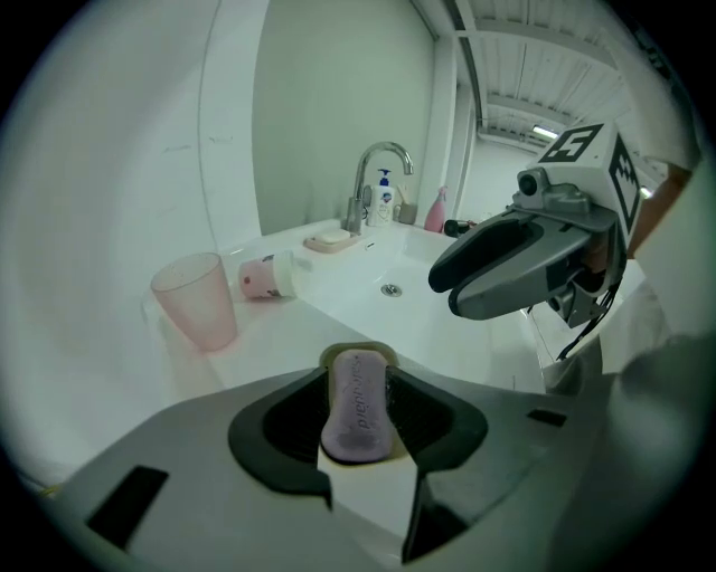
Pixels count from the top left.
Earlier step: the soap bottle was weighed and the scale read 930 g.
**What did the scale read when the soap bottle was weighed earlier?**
The scale read 930 g.

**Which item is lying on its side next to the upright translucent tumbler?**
A pink and white cup is lying on its side next to the tumbler.

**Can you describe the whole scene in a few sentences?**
A gripper holds a purple bar of soap in front of a white sink with a curved metal tap. Cups stand and lie on the left side of the counter, and bottles sit at the back. A second gripper with a black-and-white marker reaches in from the right.

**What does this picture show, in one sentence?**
It shows a wide-angle view of a washbasin area with two grippers, one of them holding a bar of soap.

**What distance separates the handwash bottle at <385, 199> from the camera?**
547 mm

